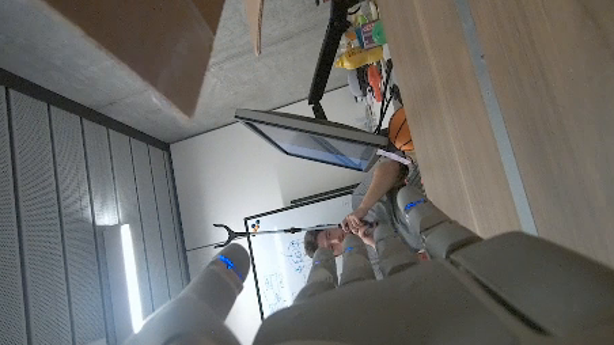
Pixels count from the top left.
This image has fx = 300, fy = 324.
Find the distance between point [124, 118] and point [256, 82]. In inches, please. 37.5 in
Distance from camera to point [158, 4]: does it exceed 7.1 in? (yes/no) No
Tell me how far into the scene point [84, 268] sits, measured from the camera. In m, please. 1.472 m
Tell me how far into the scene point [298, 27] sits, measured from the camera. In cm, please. 168.4 cm
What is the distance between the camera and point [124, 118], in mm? 2039 mm
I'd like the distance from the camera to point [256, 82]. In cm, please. 205.6 cm
